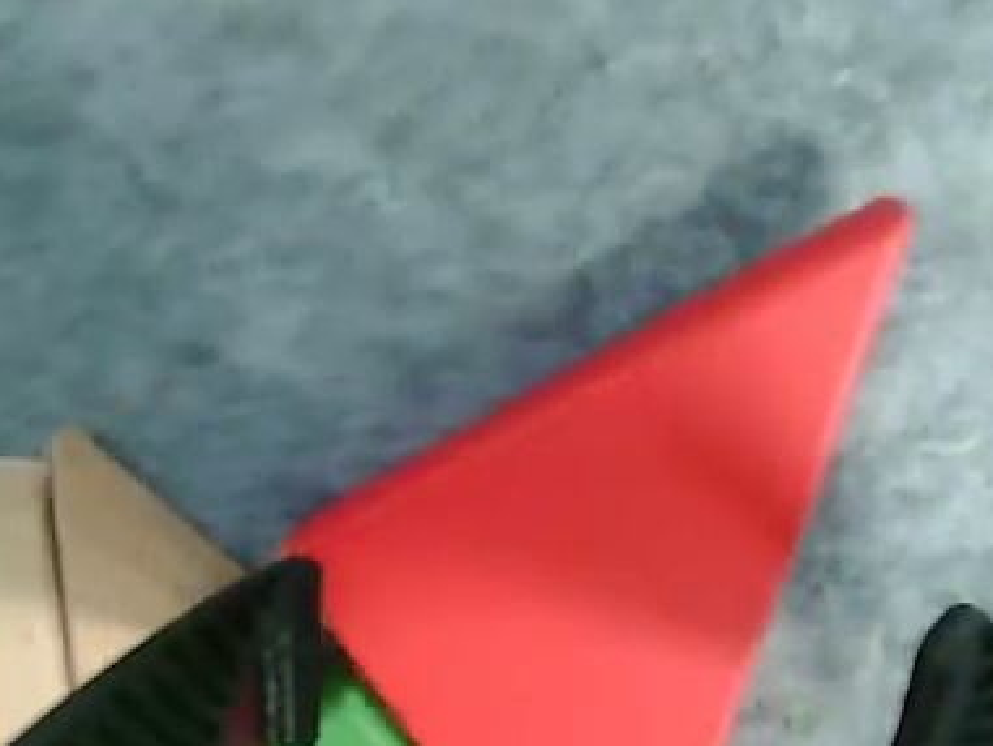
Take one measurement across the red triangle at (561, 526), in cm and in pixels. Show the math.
Real span ≈ 3.8 cm
Edges: (399, 466), (773, 604)
Span in pixels = √((773 - 399)² + (604 - 466)²) = 399 px
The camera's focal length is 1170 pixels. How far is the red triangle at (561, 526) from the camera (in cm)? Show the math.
Depth = focal length × real span / span in pixels = 1170 × 3.8 / 399 = 11.1 cm
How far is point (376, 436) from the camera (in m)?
0.121
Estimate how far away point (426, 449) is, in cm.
11.8
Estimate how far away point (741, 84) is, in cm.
10.8
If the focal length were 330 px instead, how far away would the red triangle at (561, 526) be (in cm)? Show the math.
Depth = focal length × real span / span in pixels = 330 × 3.8 / 399 = 3.1 cm
